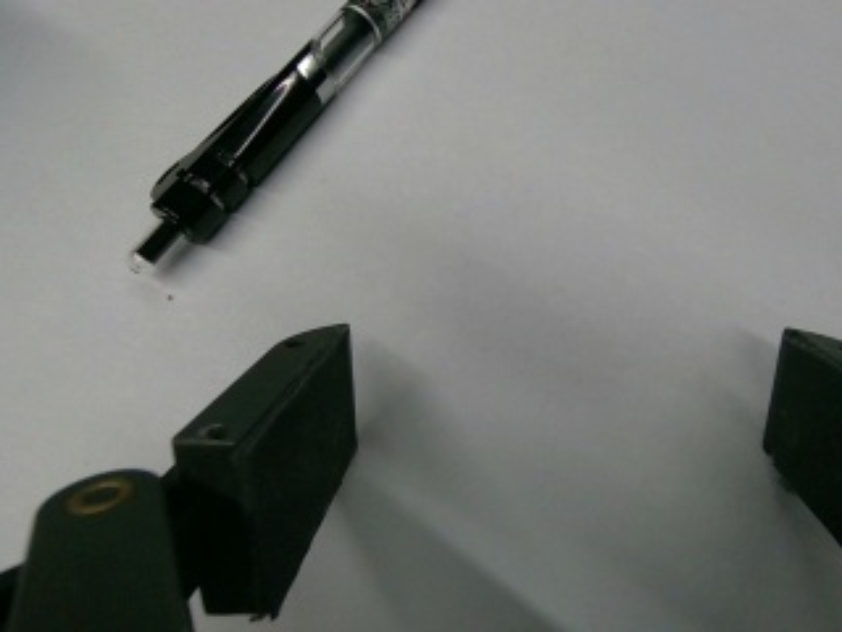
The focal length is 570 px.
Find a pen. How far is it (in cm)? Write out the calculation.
Position in the image: (203, 185)
Edges: (243, 103), (287, 148)
Size in pixels = sqrt((287 - 243)**2 + (148 - 103)**2) = 63 px
Physical size ~ 1.3 cm
Depth = focal length * physical size / size in pixels = 570 * 1.3 / 63 = 11.8 cm
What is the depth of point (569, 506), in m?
0.10
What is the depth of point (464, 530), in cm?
9.7
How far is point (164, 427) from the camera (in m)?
0.09
